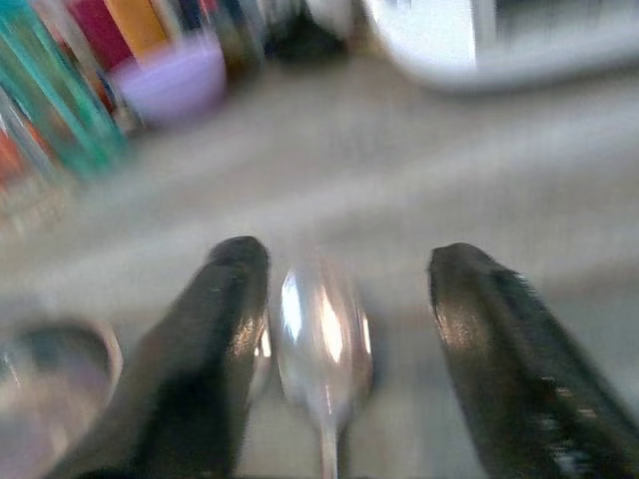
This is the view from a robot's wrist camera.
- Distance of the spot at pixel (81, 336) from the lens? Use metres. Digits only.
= 0.187
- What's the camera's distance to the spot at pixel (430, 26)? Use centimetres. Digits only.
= 29.3
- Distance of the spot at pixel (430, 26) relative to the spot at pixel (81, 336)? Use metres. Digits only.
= 0.295
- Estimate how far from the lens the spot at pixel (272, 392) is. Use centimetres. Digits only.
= 16.5
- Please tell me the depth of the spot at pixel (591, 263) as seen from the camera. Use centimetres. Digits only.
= 16.6
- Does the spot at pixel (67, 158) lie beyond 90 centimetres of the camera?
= No
